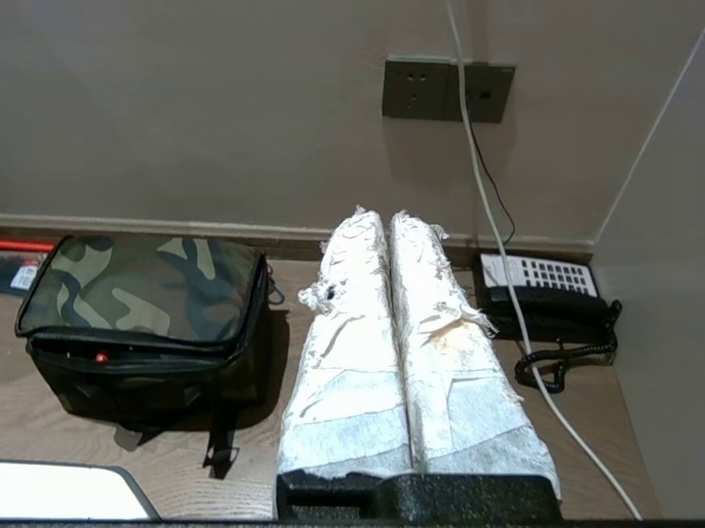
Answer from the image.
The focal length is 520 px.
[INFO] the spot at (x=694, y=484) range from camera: 657 millimeters
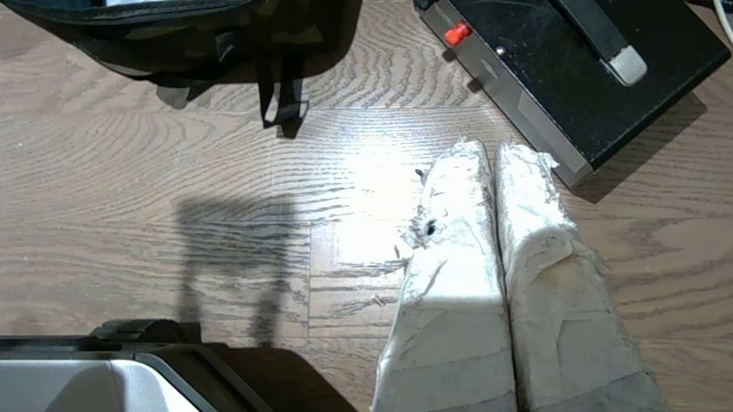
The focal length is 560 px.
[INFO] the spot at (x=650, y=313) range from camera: 584 millimeters
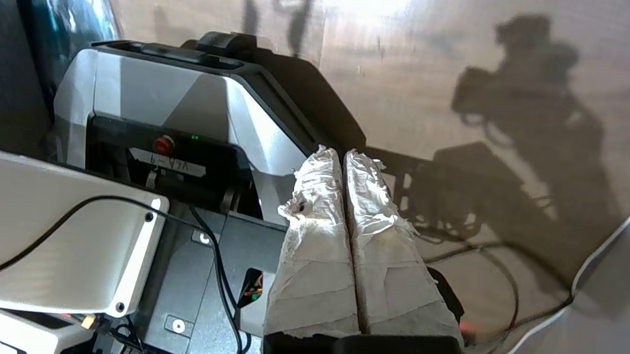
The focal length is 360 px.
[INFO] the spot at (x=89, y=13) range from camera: 741 millimeters
